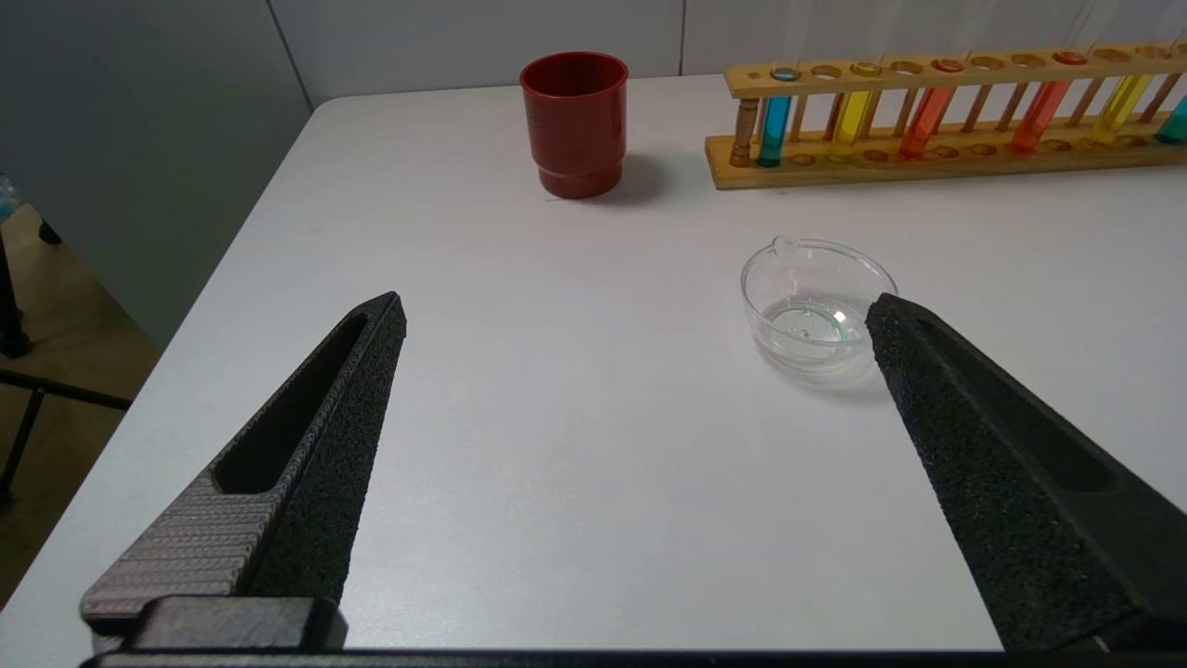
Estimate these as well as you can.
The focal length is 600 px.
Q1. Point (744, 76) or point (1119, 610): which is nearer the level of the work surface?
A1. point (744, 76)

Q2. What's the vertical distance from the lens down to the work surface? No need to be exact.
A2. 0.29 m

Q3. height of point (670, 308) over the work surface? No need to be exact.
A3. 0.00 m

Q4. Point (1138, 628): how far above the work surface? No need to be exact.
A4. 0.21 m

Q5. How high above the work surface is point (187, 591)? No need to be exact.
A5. 0.22 m

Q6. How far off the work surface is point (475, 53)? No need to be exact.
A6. 0.03 m

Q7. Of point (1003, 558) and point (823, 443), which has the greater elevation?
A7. point (1003, 558)

